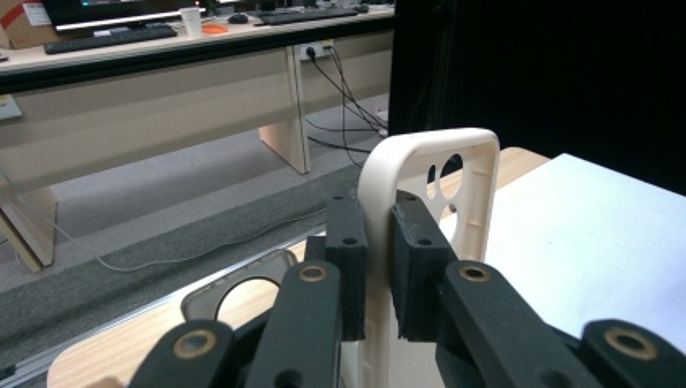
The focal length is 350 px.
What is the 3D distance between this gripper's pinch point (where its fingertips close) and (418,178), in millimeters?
34

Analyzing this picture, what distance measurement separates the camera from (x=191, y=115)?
1474 millimetres

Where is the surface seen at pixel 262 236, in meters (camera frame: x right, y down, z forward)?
(-0.345, 0.184, 1.521)

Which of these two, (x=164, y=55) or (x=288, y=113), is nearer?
(x=164, y=55)

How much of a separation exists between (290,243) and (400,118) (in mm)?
765

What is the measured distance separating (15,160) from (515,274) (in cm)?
160.1

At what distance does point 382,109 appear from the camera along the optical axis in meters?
2.243

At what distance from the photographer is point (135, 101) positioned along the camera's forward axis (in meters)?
1.335

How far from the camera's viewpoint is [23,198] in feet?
4.748

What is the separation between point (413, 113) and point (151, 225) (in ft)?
4.326

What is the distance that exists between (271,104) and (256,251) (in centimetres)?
68.2

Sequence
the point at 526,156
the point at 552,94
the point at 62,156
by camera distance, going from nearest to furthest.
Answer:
the point at 526,156 < the point at 552,94 < the point at 62,156

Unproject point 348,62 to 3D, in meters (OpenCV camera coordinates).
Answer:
(0.030, -0.640, 1.697)

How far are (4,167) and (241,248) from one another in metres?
0.866

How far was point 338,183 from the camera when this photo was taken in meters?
1.829

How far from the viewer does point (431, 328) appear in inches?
3.24

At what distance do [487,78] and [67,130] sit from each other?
1565 millimetres

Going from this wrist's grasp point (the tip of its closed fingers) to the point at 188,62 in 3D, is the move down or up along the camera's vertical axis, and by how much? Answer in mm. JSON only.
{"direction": "up", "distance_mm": 364}

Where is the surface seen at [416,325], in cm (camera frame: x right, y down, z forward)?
(1.7, 3.1, 8.2)

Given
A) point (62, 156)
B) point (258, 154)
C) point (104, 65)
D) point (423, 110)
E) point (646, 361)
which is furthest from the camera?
point (258, 154)

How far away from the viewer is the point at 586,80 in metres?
1.031

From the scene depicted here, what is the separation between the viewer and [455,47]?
1351mm

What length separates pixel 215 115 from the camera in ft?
5.006

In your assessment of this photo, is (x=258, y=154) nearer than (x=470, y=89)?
No

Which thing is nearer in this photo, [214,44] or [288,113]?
[214,44]

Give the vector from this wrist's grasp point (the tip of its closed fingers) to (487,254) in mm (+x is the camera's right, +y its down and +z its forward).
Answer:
(171, 68, 322)

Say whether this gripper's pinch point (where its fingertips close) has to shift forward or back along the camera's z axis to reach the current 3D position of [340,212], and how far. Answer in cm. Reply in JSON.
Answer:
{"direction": "back", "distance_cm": 1.7}
